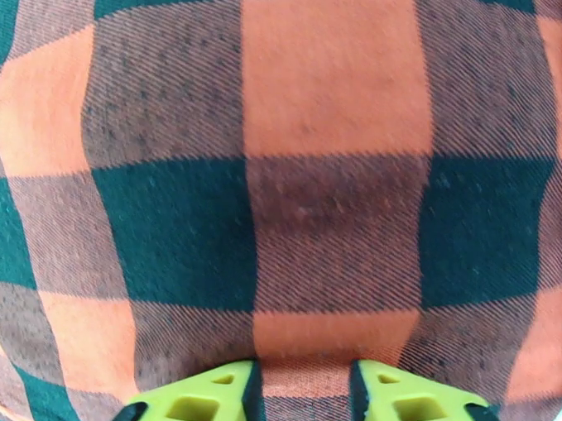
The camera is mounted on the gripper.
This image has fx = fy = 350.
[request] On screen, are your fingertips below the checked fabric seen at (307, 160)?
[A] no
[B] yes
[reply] B
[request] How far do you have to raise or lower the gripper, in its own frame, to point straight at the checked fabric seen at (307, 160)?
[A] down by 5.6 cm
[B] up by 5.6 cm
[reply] B
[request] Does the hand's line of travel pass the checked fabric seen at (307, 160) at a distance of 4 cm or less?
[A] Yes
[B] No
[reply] B
